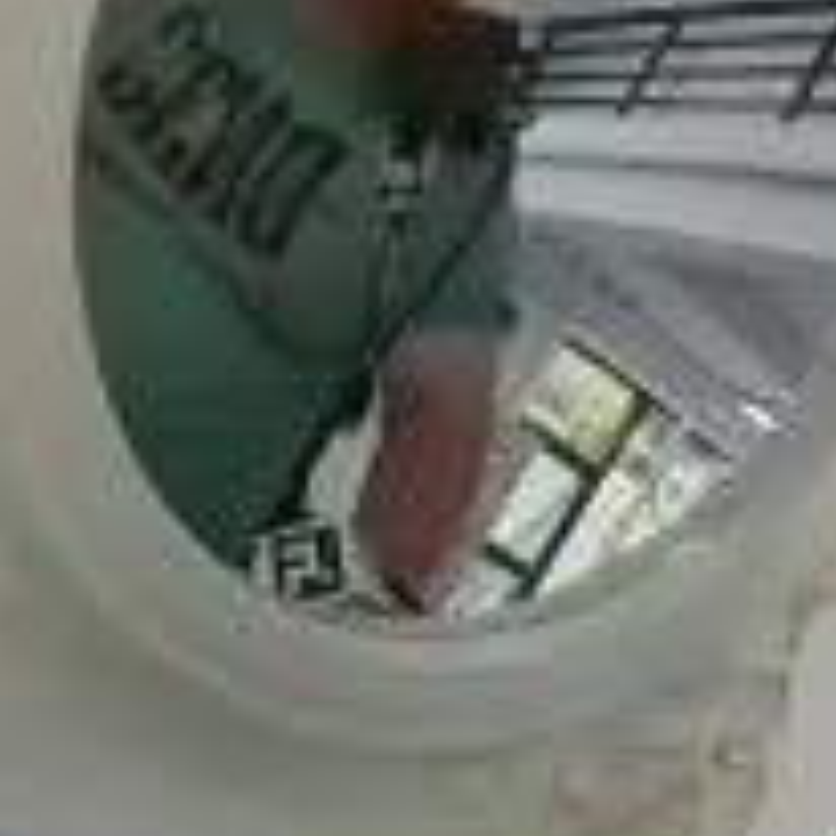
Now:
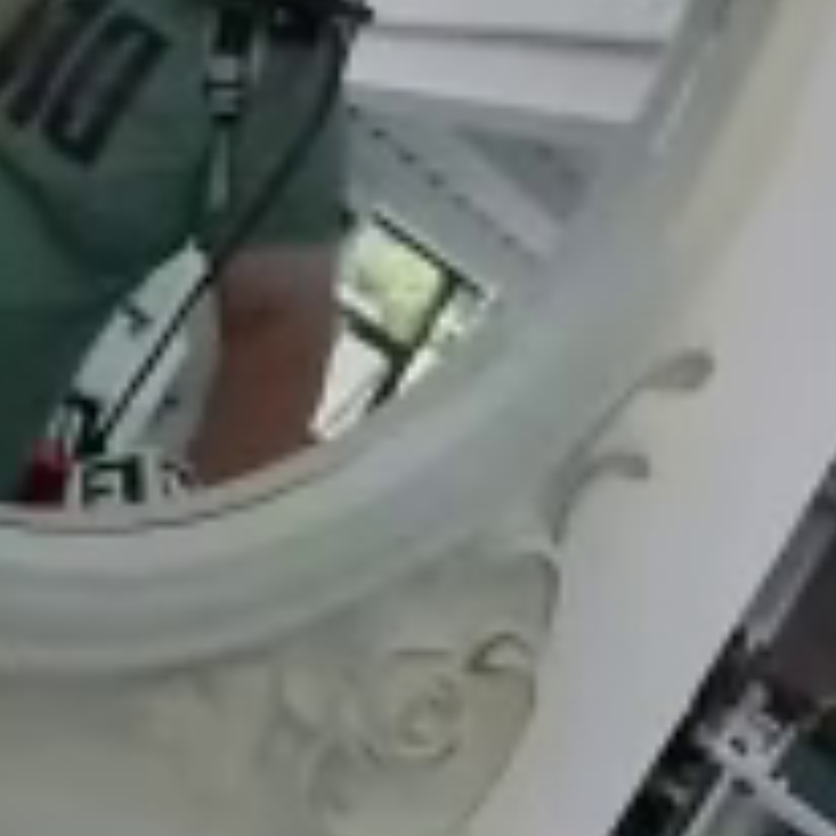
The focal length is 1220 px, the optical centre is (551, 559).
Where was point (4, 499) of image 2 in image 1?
[359, 607]
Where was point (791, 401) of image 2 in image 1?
out of view
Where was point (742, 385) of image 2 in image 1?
out of view
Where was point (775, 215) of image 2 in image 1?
out of view
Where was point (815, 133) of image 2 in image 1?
out of view
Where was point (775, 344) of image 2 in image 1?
out of view
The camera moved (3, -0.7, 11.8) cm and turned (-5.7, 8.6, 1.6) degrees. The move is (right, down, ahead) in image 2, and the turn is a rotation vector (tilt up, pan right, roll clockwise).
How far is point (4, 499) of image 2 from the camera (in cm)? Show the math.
In image 1: (359, 607)
Lens distortion: too large to triangulate
Depth by eye ≈ 44.5 cm
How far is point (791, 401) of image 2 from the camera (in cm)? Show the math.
In image 1: out of view, so can't triangulate
Depth by eye ≈ 71.9 cm
